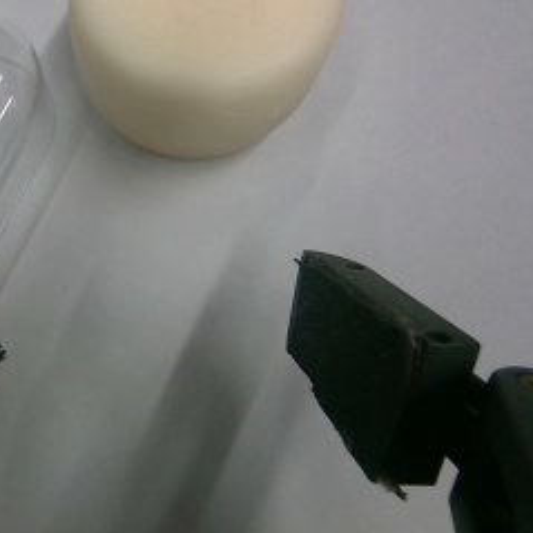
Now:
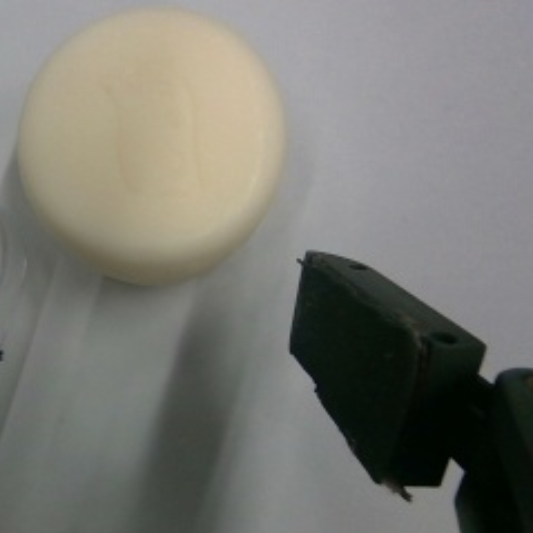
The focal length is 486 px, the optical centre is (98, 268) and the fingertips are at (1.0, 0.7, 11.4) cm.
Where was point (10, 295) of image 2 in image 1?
[33, 153]
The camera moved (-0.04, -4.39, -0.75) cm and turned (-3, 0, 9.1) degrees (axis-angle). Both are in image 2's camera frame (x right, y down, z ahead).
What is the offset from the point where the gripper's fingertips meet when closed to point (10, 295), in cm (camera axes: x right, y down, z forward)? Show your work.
Match in image 1: (33, 153)
Lens distortion: small
With the camera's turn undone = (33, 153) rotated by (3, 0, -9.1) degrees = (12, 138)
Parallax in y = 138 - 295 = -157 px
Pixels from centre = 138 - 268 = -130 px
Depth = (focal length * move down - pixels from centre * move ahead) / parallax = (486 * (-4.39) - (-130) * (-0.75)) / (-157) = (-2133.54 - 97.5) / (-157) = -2231.04 / (-157) = 14.2 cm
Right of the camera = (x - centre x) * depth / focal length = (10 - 98) * 14.2 / 486 = -2.6 cm
Down from the camera = (y - centre y) * depth / focal length = (295 - 268) * 14.2 / 486 = 0.8 cm
Offset = (right, down, depth) - fingertips = (-2.6, 0.8, 14.2) - (1.0, 0.7, 11.4) = (-3.6, 0.1, 2.8) cm
Between the fingers? no
